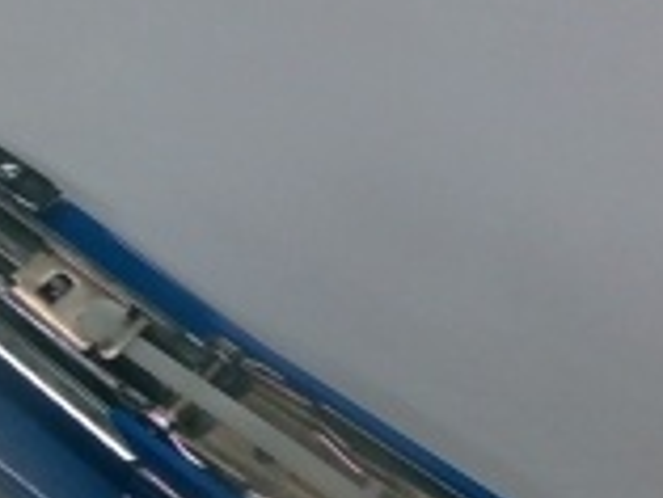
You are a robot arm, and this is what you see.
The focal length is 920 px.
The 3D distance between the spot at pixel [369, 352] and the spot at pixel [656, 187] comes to 8.4 cm.
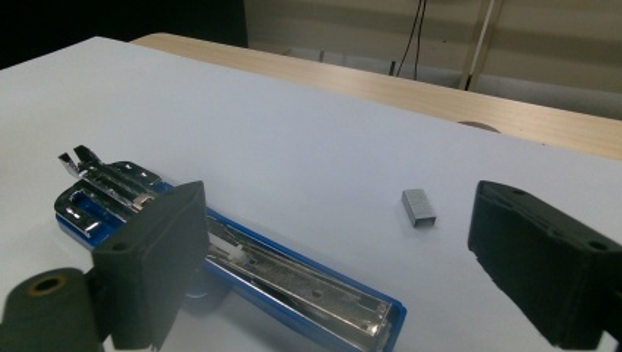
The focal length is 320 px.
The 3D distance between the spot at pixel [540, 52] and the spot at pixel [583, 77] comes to 16.5 cm.
